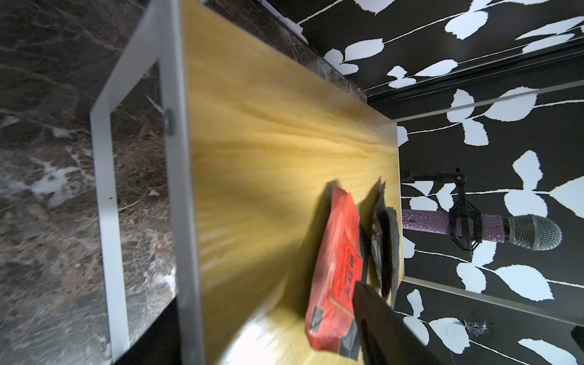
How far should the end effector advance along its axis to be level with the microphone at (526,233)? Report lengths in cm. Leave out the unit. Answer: 17.6
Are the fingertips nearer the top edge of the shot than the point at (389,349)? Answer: yes
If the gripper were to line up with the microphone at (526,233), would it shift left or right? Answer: right
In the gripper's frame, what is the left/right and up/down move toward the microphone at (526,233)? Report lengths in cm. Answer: right 36.2, then down 12.2
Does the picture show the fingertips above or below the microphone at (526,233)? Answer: below
